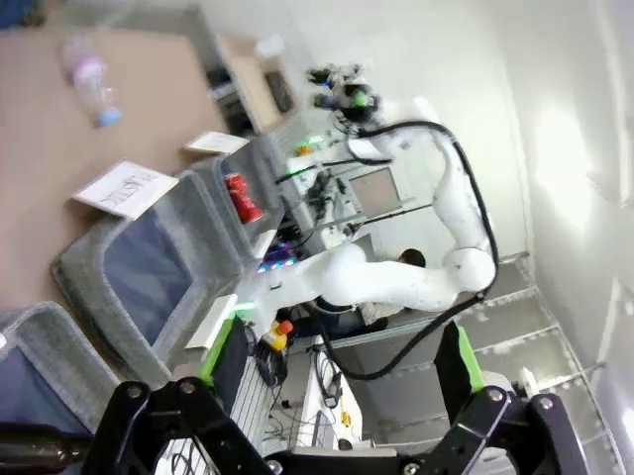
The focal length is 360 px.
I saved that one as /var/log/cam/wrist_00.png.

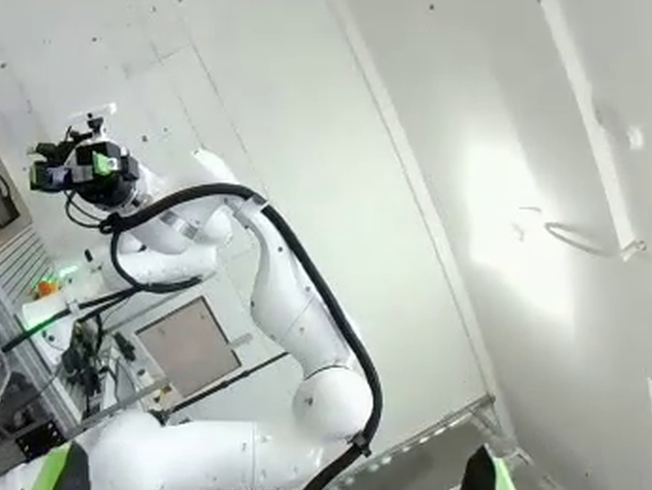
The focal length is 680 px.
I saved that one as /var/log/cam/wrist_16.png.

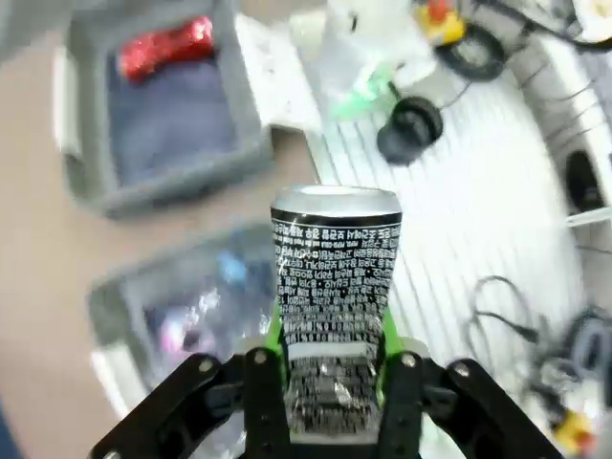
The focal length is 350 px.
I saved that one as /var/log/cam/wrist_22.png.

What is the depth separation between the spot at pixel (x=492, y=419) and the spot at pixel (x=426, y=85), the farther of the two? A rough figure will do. Roughly 0.4 m.
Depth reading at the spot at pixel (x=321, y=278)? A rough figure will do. Roughly 0.1 m.
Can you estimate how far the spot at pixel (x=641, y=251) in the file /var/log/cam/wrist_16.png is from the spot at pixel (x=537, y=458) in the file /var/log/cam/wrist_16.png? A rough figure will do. Roughly 1.8 m.
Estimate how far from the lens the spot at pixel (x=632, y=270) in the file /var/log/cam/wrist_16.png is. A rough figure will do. Roughly 2.1 m.
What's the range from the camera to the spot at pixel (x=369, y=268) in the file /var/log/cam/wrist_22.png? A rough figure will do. Roughly 0.1 m.
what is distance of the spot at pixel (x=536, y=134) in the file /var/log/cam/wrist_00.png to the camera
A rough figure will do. Roughly 2.2 m.
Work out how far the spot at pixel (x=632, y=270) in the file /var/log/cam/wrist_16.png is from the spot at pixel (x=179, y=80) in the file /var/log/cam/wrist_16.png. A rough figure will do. Roughly 2.0 m.
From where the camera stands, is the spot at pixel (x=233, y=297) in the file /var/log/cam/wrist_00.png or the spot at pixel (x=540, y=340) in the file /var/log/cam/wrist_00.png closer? The spot at pixel (x=233, y=297) in the file /var/log/cam/wrist_00.png.
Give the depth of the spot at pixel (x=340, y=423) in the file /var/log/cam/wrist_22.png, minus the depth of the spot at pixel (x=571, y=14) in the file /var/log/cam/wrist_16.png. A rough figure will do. -1.7 m.
